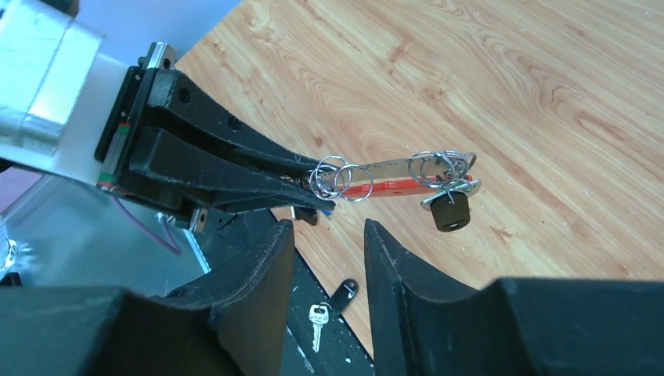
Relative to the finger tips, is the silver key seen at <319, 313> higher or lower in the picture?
lower
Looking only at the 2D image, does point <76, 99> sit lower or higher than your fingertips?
higher
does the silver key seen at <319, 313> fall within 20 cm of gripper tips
no
